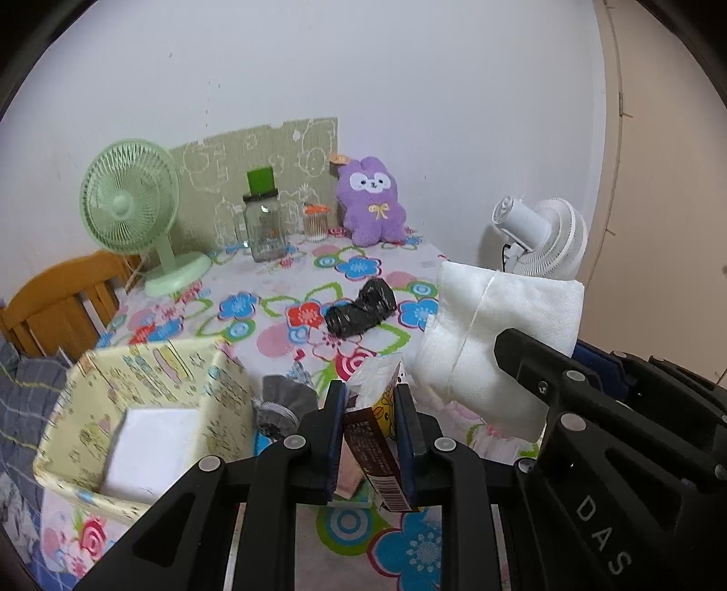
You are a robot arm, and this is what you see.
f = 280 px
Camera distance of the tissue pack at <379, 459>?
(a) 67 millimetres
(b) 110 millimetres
(b) 110 millimetres

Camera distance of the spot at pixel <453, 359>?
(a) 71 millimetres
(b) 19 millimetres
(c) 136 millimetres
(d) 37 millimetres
(c) 136 millimetres

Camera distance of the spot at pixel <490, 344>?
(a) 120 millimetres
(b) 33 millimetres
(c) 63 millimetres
(a) 120 millimetres

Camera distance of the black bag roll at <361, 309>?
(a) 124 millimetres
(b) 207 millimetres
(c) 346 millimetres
(c) 346 millimetres

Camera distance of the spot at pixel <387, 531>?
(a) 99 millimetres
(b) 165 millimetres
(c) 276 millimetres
(b) 165 millimetres

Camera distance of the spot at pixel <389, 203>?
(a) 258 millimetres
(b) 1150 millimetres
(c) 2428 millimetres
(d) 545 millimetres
(d) 545 millimetres

